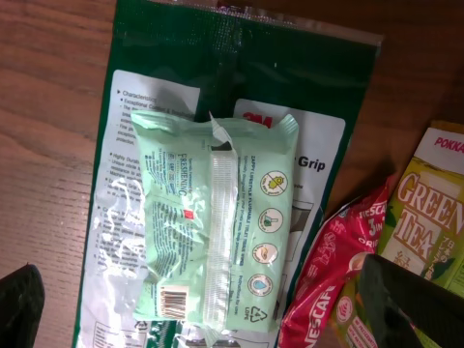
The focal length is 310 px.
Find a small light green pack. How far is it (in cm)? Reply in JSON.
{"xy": [217, 163], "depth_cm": 14.5}
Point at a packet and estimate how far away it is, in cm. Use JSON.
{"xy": [348, 235], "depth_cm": 17.1}
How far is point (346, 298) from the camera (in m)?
0.180
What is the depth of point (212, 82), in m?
0.167
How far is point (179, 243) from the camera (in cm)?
15.7
